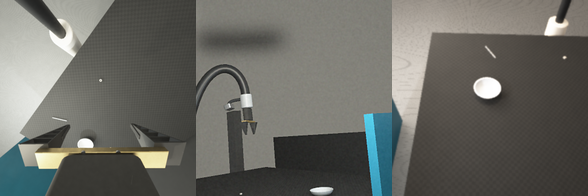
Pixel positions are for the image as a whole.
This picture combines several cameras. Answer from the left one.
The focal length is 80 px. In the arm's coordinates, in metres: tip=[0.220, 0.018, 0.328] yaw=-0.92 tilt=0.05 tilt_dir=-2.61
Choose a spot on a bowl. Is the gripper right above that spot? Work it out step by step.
Bowl: at (85, 143)
Where the gripper would land: (99, 93)
Offset right in the picture ≈ -0.090 m
Offset up in the picture ≈ -0.307 m
Picture right, in the arm's axes = (cos(yaw), sin(yaw)) = (cos(-0.92), sin(-0.92)) = (0.606, -0.796)
Picture up, in the arm's axes = (-sin(yaw), cos(yaw)) = (0.796, 0.606)
Move = offset right × picture right + offset up × picture up = -0.090 × (0.606, -0.796) + (-0.307) × (0.796, 0.606) = (-0.299, -0.114) m
New position = tip + move = (0.220, 0.018) + (-0.299, -0.114) = (-0.079, -0.096) m
Distance to move = √((-0.299)² + (-0.114)²) = 0.320 m
Lined up (within 0.02 m)? 0.320 ≥ 0.02, so no
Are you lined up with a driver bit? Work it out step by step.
Driver bit: at (59, 119)
Where the gripper would land: (99, 93)
Offset right in the picture ≈ -0.220 m
Offset up in the picture ≈ -0.140 m
Picture right, in the arm's axes = (cos(yaw), sin(yaw)) = (cos(-0.92), sin(-0.92)) = (0.606, -0.796)
Picture up, in the arm's axes = (-sin(yaw), cos(yaw)) = (0.796, 0.606)
Move = offset right × picture right + offset up × picture up = -0.220 × (0.606, -0.796) + (-0.140) × (0.796, 0.606) = (-0.245, 0.090) m
New position = tip + move = (0.220, 0.018) + (-0.245, 0.090) = (-0.025, 0.108) m
Distance to move = √((-0.245)² + 0.090²) = 0.261 m
Lined up (within 0.02 m)? 0.261 ≥ 0.02, so no
